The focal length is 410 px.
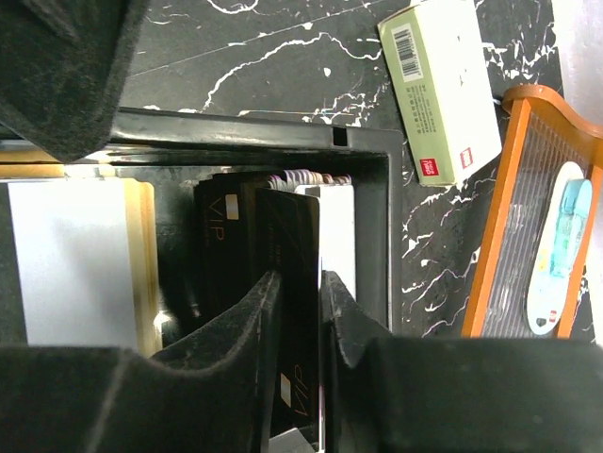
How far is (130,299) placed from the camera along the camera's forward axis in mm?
157

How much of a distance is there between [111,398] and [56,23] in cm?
7.2

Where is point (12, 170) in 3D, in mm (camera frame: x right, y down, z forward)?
(-96, -19, 140)

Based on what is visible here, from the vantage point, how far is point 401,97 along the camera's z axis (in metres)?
0.265

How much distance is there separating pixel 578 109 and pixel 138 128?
46.1 cm

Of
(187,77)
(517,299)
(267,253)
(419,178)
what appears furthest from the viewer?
(517,299)

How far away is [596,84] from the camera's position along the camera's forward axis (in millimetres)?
394

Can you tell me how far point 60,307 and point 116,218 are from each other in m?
0.035

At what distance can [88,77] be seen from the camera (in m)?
0.087

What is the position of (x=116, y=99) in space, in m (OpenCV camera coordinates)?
(-0.042, -0.029, 0.095)

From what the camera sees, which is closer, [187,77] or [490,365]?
[490,365]

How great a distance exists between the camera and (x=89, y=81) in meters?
0.088

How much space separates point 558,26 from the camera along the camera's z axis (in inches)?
15.15

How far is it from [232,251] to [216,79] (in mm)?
90

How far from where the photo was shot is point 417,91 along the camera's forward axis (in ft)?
0.836

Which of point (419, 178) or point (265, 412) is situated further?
point (419, 178)

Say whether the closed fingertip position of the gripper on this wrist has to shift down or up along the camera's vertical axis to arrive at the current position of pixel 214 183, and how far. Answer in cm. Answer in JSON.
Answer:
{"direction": "up", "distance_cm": 3.7}

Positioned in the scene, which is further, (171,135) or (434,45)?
(434,45)

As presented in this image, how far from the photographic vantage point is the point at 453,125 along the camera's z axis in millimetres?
255

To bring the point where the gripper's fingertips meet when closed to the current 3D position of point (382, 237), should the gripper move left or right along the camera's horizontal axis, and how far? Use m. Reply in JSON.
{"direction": "right", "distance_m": 0.035}

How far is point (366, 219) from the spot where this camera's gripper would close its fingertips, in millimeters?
47

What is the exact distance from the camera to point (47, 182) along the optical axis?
0.445ft

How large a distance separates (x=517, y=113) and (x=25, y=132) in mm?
330

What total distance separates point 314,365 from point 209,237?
3.20 inches

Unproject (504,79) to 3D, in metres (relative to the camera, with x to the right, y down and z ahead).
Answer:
(0.175, -0.126, 0.342)

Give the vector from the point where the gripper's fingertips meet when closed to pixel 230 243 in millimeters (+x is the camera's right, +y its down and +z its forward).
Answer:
(-29, -12, 21)

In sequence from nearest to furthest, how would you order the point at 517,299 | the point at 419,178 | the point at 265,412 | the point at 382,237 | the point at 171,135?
the point at 265,412, the point at 171,135, the point at 382,237, the point at 419,178, the point at 517,299
